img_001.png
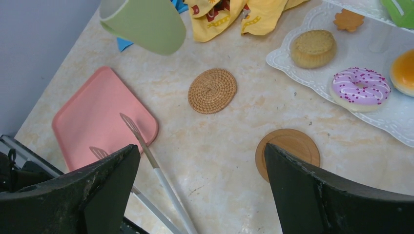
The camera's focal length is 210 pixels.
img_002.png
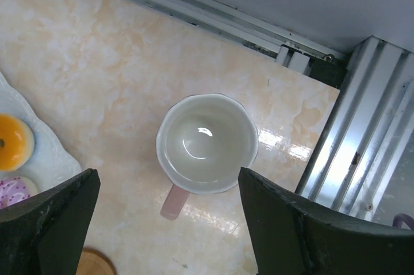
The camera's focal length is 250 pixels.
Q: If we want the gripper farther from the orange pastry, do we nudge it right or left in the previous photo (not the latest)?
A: left
